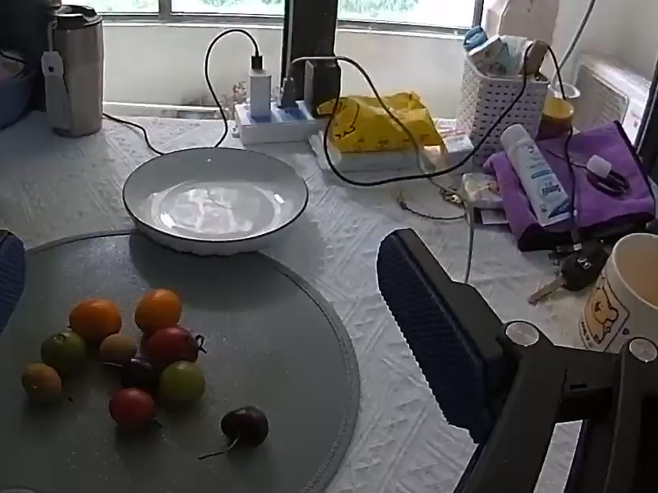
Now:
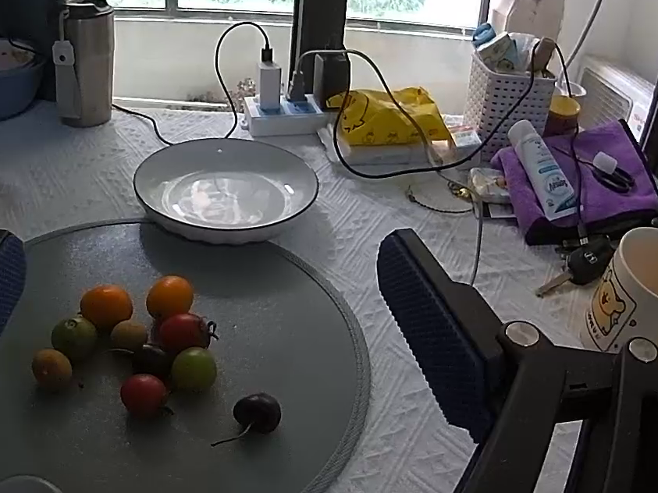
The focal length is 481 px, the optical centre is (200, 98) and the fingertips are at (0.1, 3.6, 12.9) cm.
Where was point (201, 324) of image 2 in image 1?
[189, 337]
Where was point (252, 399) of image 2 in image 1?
[239, 413]
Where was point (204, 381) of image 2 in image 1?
[192, 394]
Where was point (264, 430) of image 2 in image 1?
[252, 443]
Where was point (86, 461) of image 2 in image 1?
[76, 474]
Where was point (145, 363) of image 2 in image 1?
[133, 376]
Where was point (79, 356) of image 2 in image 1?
[68, 369]
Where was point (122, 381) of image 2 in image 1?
[110, 395]
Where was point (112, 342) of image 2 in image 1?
[100, 355]
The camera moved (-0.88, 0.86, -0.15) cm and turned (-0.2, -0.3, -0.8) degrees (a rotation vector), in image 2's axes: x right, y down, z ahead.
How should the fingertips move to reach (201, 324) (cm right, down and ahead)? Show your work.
Match in image 1: (189, 337)
Lens distortion: too large to triangulate
Estimated depth ≈ 29.2 cm
Right of the camera ≈ 0.1 cm
Down from the camera ≈ 14.9 cm
Offset = (right, down, depth) - fingertips = (0.1, 14.9, 29.2) - (0.1, 3.6, 12.9) = (0.0, 11.3, 16.3) cm
Between the fingers? no
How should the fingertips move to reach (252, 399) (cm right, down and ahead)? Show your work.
Match in image 1: (239, 413)
Lens distortion: too large to triangulate
Estimated depth ≈ 24.1 cm
Right of the camera ≈ 3.0 cm
Down from the camera ≈ 17.7 cm
Offset = (right, down, depth) - fingertips = (3.0, 17.7, 24.1) - (0.1, 3.6, 12.9) = (2.9, 14.1, 11.2) cm
Between the fingers? no
